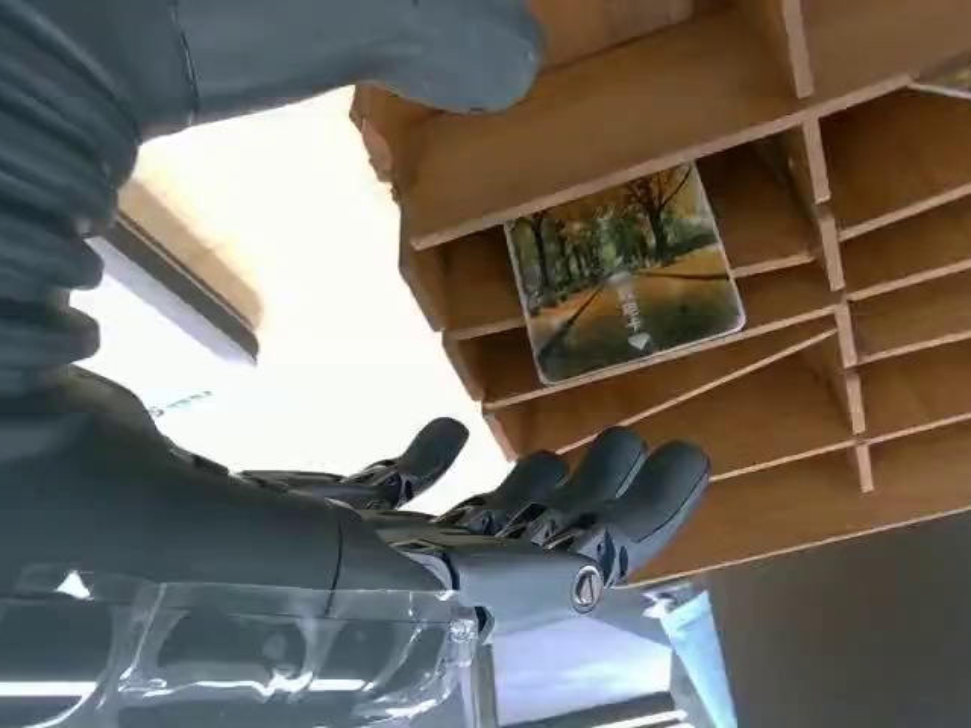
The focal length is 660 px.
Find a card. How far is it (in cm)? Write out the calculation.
Position in the image: (625, 284)
Opposite edges: (523, 305), (720, 244)
Span in pixels = sqrt((720 - 523)**2 + (305 - 244)**2) = 206 px
Physical span ~ 5.3 cm
Distance = focal length * physical span / span in pixels = 660 * 5.3 / 206 = 17.0 cm
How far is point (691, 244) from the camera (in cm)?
16.9
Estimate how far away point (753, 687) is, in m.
0.280
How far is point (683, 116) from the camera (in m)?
0.160
